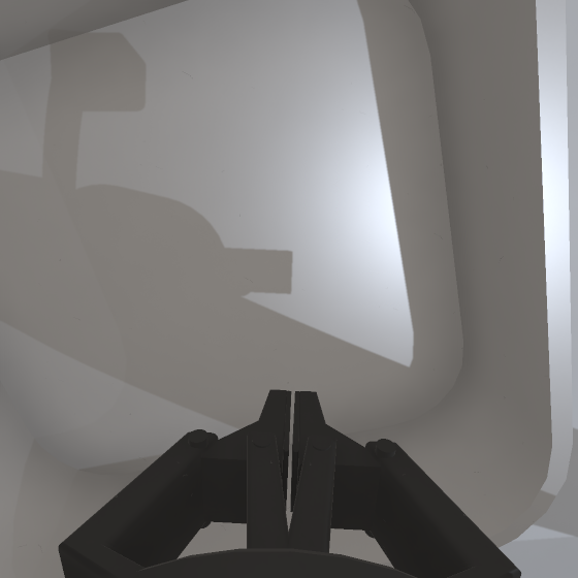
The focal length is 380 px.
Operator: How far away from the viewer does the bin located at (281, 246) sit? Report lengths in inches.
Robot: Around 8.5 inches
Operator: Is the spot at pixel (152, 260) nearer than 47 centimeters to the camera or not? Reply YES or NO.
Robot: YES
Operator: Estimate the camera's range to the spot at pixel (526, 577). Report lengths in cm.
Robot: Around 29.7 centimeters
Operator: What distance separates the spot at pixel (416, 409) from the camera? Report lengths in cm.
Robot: Around 24.7 centimeters
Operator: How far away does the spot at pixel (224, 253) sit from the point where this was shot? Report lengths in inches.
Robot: Around 8.6 inches
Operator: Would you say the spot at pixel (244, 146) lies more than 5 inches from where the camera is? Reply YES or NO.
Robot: YES
